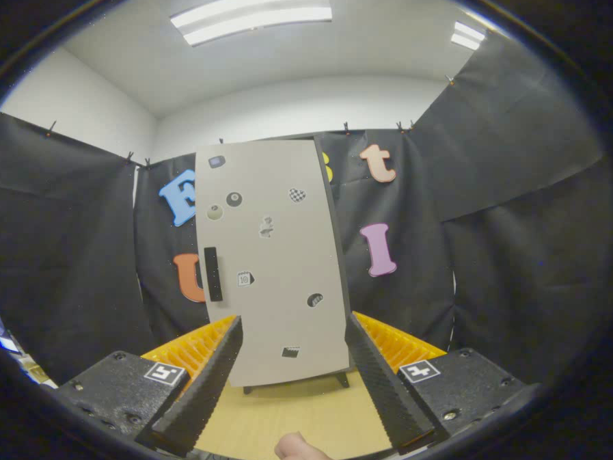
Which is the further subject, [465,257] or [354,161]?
[354,161]

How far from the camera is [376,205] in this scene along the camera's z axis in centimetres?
116.2

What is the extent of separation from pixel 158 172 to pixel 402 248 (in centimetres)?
153.6

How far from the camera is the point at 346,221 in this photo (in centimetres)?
116.9

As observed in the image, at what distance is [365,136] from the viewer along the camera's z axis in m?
1.233

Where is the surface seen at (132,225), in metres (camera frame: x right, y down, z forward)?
(-1.006, -0.028, 0.989)

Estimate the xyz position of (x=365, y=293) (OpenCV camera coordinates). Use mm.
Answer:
(317, 379, 1084)

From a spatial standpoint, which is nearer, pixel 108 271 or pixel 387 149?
pixel 108 271

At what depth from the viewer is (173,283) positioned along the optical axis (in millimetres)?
994

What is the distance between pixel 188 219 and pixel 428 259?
131.3cm

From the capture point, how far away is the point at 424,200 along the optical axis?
1.084m

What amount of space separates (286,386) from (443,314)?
0.928 meters

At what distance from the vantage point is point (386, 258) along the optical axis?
1.095 meters

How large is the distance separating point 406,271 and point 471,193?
1.867ft

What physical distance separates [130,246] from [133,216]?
217mm

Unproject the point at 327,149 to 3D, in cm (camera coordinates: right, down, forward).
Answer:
(13.6, -55.5, 124.4)

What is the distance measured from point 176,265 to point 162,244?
167mm

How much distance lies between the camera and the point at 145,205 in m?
1.040

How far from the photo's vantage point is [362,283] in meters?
1.097

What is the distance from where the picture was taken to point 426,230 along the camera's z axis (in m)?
1.064

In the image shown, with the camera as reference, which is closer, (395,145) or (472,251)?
(472,251)
